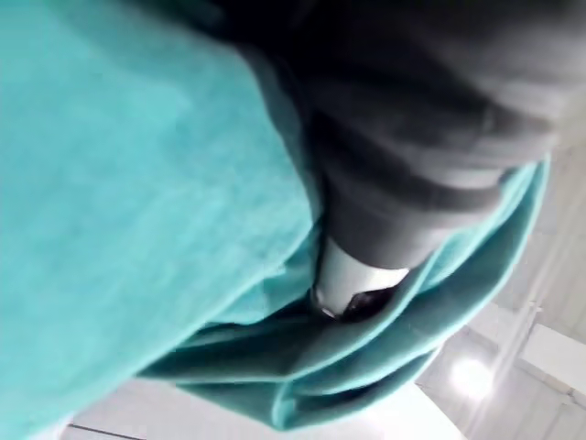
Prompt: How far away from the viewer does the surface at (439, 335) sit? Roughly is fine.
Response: 9 centimeters

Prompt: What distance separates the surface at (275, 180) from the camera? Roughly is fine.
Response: 7 centimeters

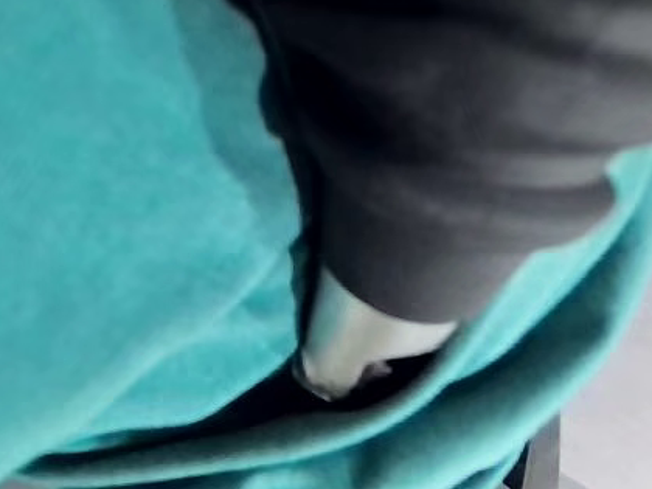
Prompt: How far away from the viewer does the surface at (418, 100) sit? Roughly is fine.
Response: 6 centimeters

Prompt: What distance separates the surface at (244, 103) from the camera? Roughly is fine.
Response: 6 centimeters

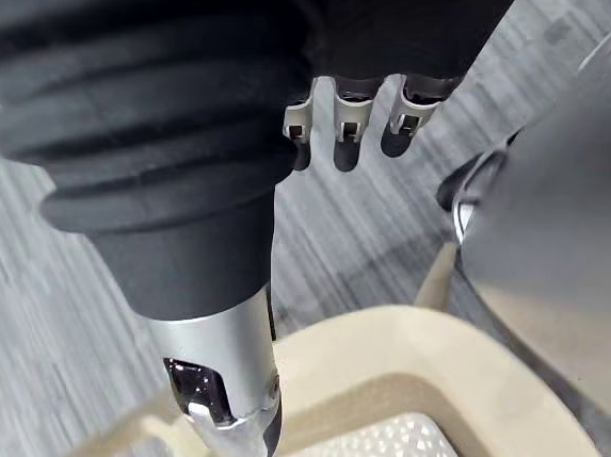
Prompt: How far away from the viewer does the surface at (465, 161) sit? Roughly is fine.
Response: 58 centimeters

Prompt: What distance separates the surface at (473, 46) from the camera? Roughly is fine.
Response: 8 centimeters

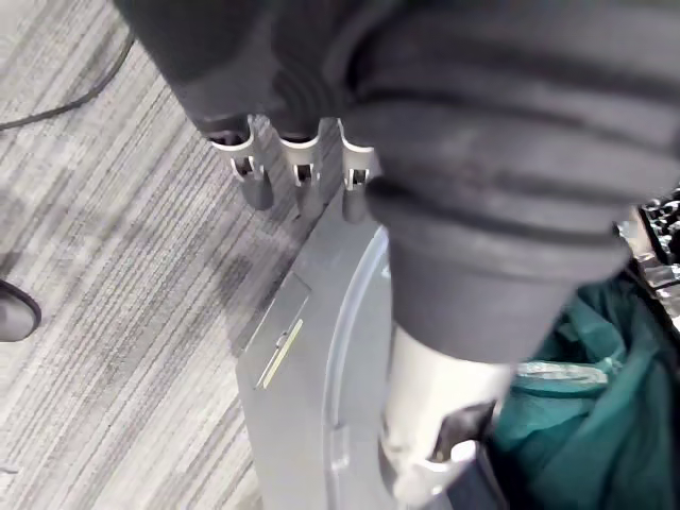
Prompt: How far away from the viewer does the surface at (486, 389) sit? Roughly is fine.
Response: 6 centimeters

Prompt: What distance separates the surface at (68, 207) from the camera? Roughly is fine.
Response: 40 centimeters

